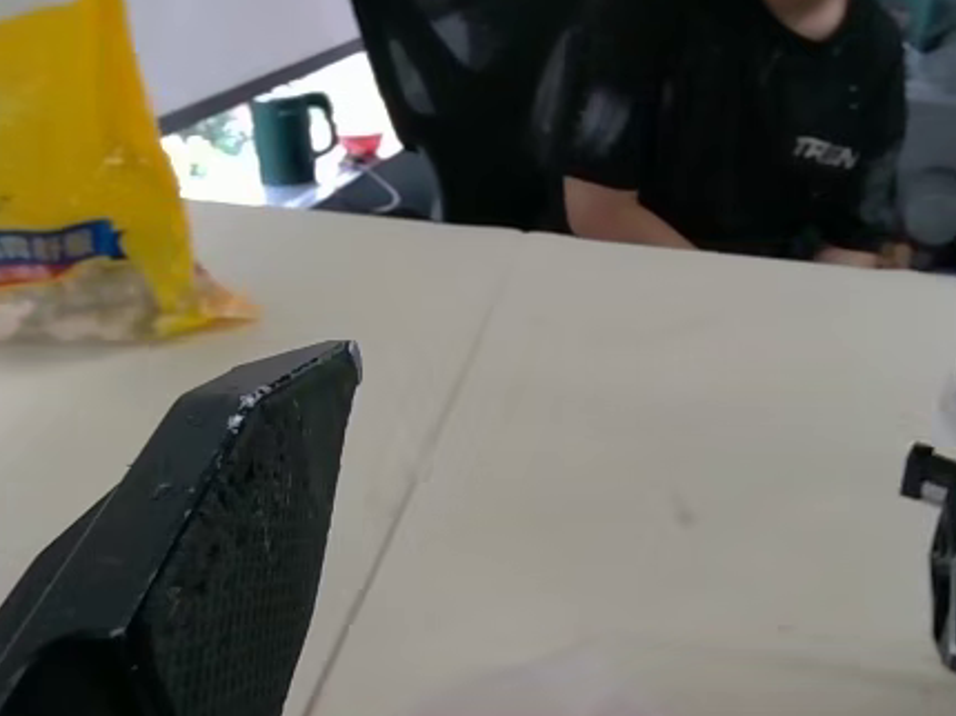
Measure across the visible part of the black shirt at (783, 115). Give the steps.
Actual size ~ 40.3 cm
Opposite edges: (585, 11), (894, 174)
Size in the image = sqrt((894 - 585)**2 + (174 - 11)**2) = 349 px
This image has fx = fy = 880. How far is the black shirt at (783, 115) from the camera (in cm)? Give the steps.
Depth = focal length * actual size / size in the image = 880 * 40.3 / 349 = 101.6 cm
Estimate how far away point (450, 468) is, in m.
0.474
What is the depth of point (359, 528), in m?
0.430
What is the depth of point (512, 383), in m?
0.549
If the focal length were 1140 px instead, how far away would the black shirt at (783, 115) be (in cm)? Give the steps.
Depth = focal length * actual size / size in the image = 1140 * 40.3 / 349 = 131.6 cm
